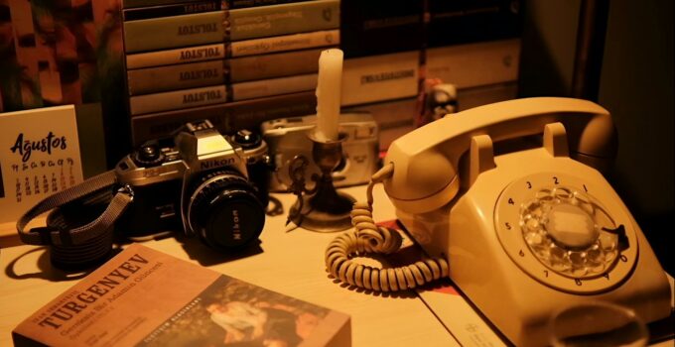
length the telephone handset at pixel 499,123 please
7.7 inches
To grasp the dial number ring at pixel 564,234, what opening width is needed?
4.7 inches
Determine whether the dial number ring at pixel 564,234 or the second silver camera at pixel 300,144 is closer to the camera.
The dial number ring
Checking: how far is the telephone handset at pixel 499,123 from my camera right now?
39.0 inches
